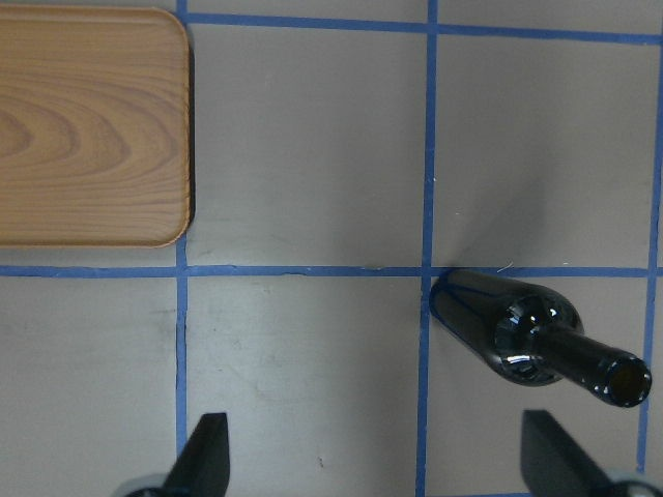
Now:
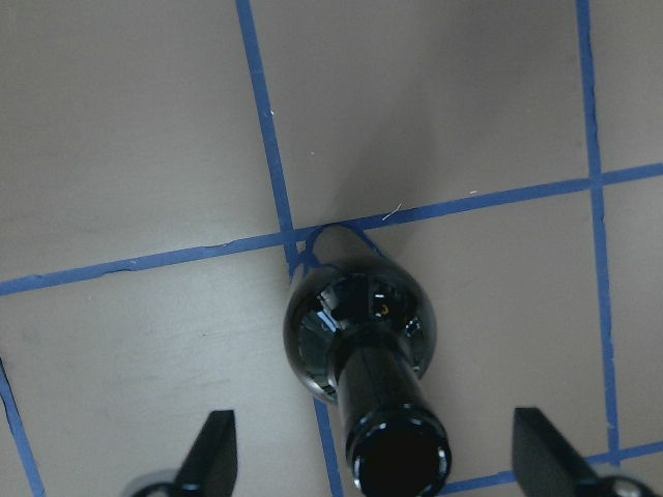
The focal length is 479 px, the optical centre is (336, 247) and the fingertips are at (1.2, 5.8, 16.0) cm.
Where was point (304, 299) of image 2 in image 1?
[497, 311]
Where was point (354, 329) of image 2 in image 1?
[543, 328]
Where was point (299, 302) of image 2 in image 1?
[494, 312]
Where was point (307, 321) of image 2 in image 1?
[501, 324]
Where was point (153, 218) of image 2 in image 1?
[331, 239]
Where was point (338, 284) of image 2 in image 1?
[520, 301]
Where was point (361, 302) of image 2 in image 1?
[541, 312]
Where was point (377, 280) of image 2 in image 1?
[547, 298]
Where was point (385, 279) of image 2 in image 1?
[553, 298]
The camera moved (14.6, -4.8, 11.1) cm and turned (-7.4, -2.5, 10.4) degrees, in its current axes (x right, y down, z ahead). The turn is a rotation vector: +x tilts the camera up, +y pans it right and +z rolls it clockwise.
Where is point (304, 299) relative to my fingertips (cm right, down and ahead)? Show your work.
Match in image 1: (497, 311)
Lens distortion: small
With the camera's turn undone = (497, 311) rotated by (7.4, 2.5, -10.4) degrees = (523, 217)
Shift in x = 523 - 304 = 219 px
Pixels from centre = 523 - 336 = 187 px
Depth = (focal length * move right - pixels from centre * move ahead) / shift = (479 * 14.6 - 187 * 11.1) / 219 = (6993.4 - 2075.7) / 219 = 4917.7 / 219 = 22.5 cm
Right of the camera = (x - centre x) * depth / focal length = (304 - 336) * 22.5 / 479 = -1.5 cm
Down from the camera = (y - centre y) * depth / focal length = (299 - 247) * 22.5 / 479 = 2.4 cm
From the fingertips = (right, down, depth) - fingertips = (-1.5, 2.4, 22.5) - (1.2, 5.8, 16.0) = (-2.7, -3.4, 6.5) cm
Is that point where the fingertips would close? no
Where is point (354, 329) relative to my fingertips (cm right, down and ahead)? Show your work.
Match in image 1: (543, 328)
Lens distortion: small
With the camera's turn undone = (543, 328) rotated by (7.4, 2.5, -10.4) degrees = (572, 226)
Shift in x = 572 - 354 = 218 px
Pixels from centre = 572 - 336 = 236 px
Depth = (focal length * move right - pixels from centre * move ahead) / shift = (479 * 14.6 - 236 * 11.1) / 218 = (6993.4 - 2619.6) / 218 = 4373.8 / 218 = 20.1 cm
Right of the camera = (x - centre x) * depth / focal length = (354 - 336) * 20.1 / 479 = 0.8 cm
Down from the camera = (y - centre y) * depth / focal length = (329 - 247) * 20.1 / 479 = 3.4 cm
From the fingertips = (right, down, depth) - fingertips = (0.8, 3.4, 20.1) - (1.2, 5.8, 16.0) = (-0.4, -2.4, 4.1) cm
Is that point where the fingertips would close? no
